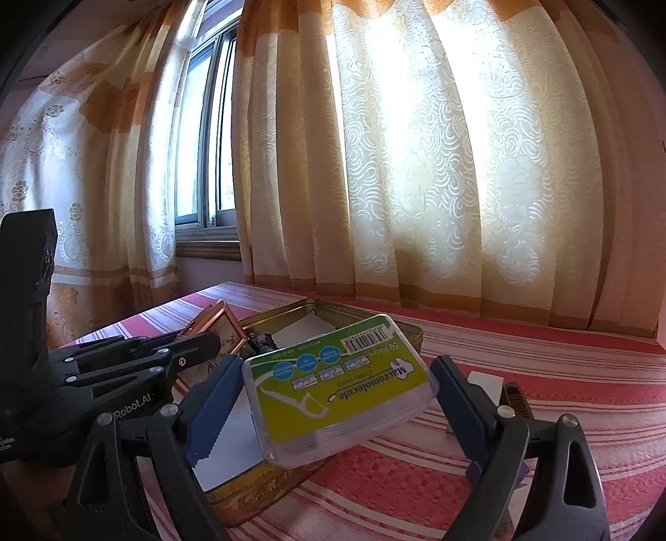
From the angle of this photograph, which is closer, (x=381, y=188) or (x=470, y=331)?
(x=470, y=331)

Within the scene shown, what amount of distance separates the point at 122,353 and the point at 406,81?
569 millimetres

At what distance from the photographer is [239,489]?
0.106 metres

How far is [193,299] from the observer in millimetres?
546

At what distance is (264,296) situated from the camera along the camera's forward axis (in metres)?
0.567

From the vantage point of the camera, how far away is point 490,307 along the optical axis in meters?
0.419

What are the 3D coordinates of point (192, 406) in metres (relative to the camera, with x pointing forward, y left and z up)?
(0.070, 0.049, -0.041)

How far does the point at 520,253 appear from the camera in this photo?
359 millimetres

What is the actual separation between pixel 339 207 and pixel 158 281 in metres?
0.757

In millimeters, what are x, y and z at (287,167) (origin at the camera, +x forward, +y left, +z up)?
(499, 103, 256)

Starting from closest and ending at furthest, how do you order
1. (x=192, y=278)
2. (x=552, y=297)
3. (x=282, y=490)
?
(x=282, y=490) < (x=552, y=297) < (x=192, y=278)

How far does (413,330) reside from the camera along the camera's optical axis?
29.5cm

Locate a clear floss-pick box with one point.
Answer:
(339,389)

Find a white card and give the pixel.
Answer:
[485, 385]

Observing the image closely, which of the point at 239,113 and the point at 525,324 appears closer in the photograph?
the point at 525,324

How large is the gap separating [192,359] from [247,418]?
10.7cm

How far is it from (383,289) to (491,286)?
0.700 feet

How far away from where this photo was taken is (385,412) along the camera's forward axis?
89mm

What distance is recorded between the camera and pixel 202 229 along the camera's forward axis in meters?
0.871
